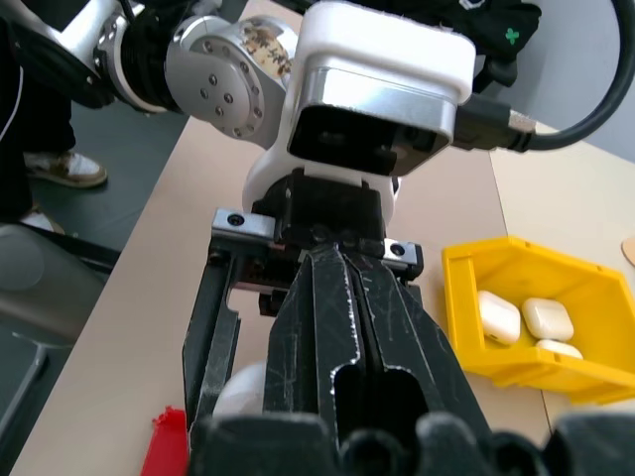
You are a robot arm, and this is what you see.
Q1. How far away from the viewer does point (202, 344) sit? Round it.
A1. About 4 in

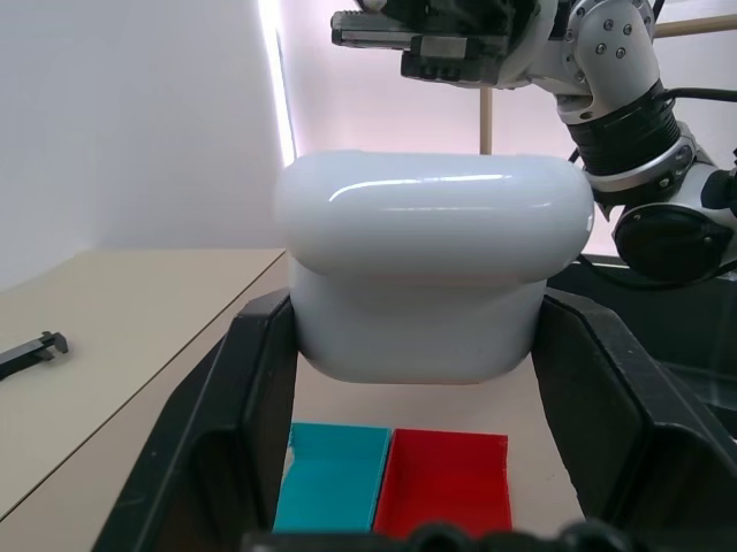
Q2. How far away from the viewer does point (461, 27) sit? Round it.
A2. About 7 in

